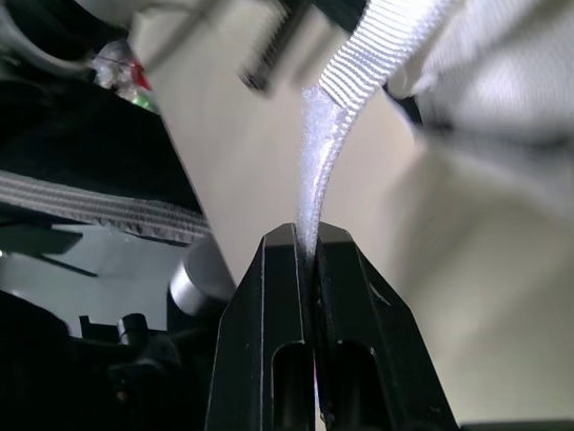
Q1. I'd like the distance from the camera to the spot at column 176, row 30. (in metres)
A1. 0.293m

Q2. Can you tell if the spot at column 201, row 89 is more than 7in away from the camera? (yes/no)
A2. Yes

